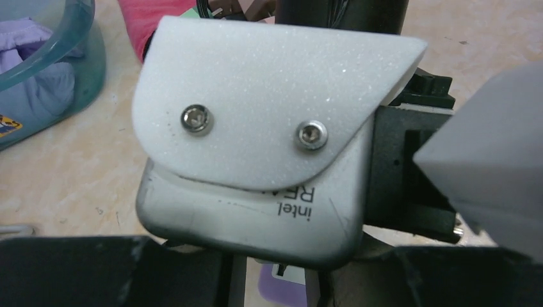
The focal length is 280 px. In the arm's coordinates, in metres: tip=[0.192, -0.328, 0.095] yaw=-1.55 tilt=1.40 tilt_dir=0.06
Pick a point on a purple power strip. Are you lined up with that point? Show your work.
Purple power strip: at (283, 292)
Going straight down, the gripper lands at: (276, 189)
Offset right in the image ~ -0.010 m (measured in the arm's xy plane; from this camera angle, the point appears right of the landing spot)
Offset up in the image ~ -0.047 m
Image right, in the arm's axes = (cos(yaw), sin(yaw)) = (cos(-1.55), sin(-1.55)) = (0.021, -1.000)
Image up, in the arm's axes = (-sin(yaw), cos(yaw)) = (1.000, 0.021)
Move = offset right * image right + offset up * image up = -0.010 * (0.021, -1.000) + (-0.047) * (1.000, 0.021) = (-0.047, 0.009) m
Target = tip + move = (0.192, -0.328) + (-0.047, 0.009) = (0.145, -0.319) m
Distance to move = sqrt((-0.047)**2 + 0.009**2) = 0.048 m
Lined up (within 0.02 m)? 0.048 >= 0.02, so no
